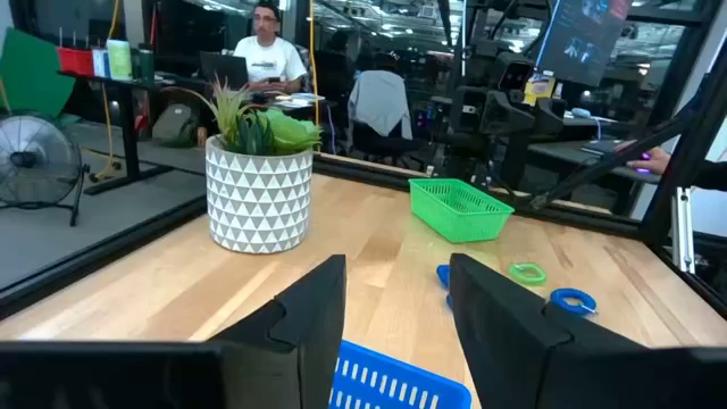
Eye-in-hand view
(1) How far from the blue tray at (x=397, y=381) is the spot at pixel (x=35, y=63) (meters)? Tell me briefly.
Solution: That's roughly 4.98 meters.
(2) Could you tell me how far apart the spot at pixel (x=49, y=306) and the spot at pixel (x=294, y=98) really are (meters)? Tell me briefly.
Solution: Approximately 2.22 meters.
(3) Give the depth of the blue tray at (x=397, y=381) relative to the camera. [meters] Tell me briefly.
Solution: 0.24 meters, roughly.
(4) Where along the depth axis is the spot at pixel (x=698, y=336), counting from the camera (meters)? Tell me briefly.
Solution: I'd estimate 0.42 meters.
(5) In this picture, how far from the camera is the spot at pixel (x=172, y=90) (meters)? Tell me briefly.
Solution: Estimated at 2.17 meters.
